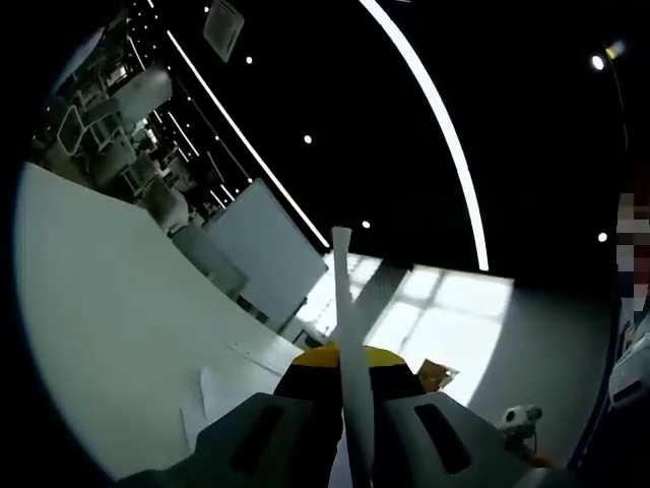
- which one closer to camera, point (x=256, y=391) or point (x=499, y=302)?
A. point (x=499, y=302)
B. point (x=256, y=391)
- B. point (x=256, y=391)
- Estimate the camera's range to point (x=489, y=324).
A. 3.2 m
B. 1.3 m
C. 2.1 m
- C. 2.1 m
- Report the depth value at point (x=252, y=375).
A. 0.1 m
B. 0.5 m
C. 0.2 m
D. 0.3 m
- D. 0.3 m
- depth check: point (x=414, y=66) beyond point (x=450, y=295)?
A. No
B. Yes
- A. No
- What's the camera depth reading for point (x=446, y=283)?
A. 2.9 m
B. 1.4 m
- A. 2.9 m
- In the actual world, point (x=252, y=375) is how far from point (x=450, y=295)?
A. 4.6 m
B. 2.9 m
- B. 2.9 m
